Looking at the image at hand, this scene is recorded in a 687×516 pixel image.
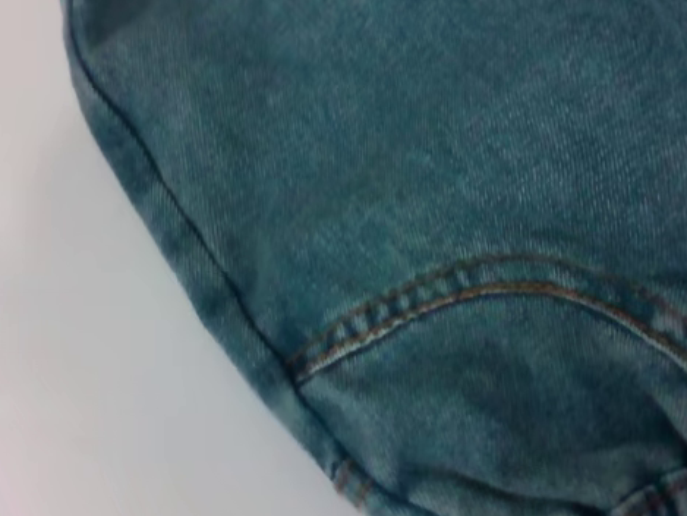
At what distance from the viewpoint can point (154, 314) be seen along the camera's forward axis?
263 mm

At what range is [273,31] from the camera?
27.1 cm

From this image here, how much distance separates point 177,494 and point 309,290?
0.219 feet

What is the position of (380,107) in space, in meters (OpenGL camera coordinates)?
(0.010, 0.043, -0.253)

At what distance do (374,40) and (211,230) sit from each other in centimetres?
7.3

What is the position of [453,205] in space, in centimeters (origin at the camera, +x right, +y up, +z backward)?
(2.9, 1.4, -23.5)

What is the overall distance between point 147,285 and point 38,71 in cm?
8.7

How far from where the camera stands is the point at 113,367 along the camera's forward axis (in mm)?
264

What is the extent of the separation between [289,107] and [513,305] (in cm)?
9.0

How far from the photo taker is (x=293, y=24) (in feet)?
0.882

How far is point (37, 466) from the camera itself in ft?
0.879

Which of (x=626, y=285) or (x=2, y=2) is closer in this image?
(x=626, y=285)

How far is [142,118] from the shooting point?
10.90 inches

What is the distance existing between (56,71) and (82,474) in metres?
0.130

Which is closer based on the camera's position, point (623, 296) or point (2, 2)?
point (623, 296)

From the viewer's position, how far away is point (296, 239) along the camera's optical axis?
24.8 centimetres

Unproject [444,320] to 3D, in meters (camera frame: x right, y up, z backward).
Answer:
(0.026, -0.016, -0.230)

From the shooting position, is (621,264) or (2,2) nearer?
(621,264)

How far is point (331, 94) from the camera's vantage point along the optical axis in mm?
259

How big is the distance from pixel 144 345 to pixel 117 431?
0.084ft

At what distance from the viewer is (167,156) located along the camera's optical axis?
0.270 m
